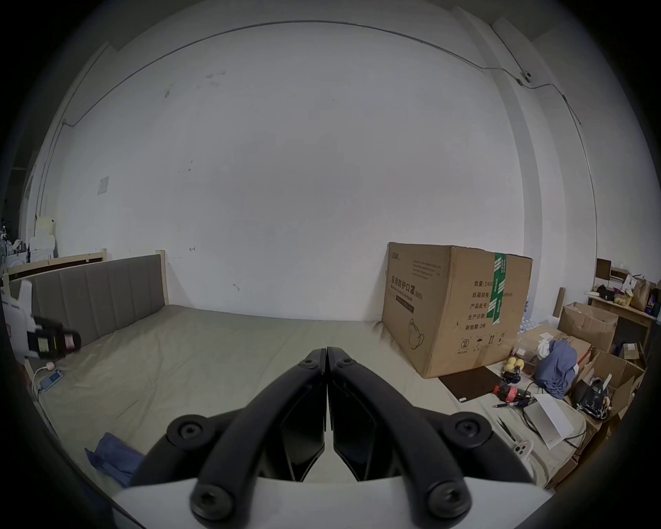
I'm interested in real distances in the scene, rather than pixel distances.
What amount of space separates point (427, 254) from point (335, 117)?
40.26 inches

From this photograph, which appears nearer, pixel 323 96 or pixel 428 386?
pixel 428 386

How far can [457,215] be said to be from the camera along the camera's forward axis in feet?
3.773

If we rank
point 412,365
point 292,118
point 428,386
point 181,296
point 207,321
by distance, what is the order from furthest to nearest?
point 181,296 → point 292,118 → point 207,321 → point 412,365 → point 428,386

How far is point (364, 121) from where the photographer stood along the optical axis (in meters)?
1.041

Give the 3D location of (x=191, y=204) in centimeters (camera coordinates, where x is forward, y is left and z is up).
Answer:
(103.0, 90.4, 39.8)

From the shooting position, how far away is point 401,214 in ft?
3.707

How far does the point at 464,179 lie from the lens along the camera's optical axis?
3.682 ft

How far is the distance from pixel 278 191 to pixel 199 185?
553mm

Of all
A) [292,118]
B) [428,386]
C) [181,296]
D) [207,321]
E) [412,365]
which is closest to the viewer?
[428,386]

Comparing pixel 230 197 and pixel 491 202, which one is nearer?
pixel 230 197

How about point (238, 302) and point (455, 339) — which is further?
point (238, 302)

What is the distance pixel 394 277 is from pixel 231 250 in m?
0.962

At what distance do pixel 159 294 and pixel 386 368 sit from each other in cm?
142.3

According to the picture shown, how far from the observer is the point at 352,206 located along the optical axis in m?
1.107

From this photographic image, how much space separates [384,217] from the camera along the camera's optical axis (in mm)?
1126

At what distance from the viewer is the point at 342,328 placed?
1.048 m

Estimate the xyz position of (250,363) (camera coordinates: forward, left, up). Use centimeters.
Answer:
(64.0, 30.4, -37.2)

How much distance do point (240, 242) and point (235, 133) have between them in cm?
73.5

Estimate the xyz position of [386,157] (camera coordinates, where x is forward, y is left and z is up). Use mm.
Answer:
(1080, -353, 675)

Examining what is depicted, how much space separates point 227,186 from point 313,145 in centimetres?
58.6

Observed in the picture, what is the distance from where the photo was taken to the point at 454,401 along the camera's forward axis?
449 millimetres

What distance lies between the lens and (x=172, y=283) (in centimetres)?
107.7
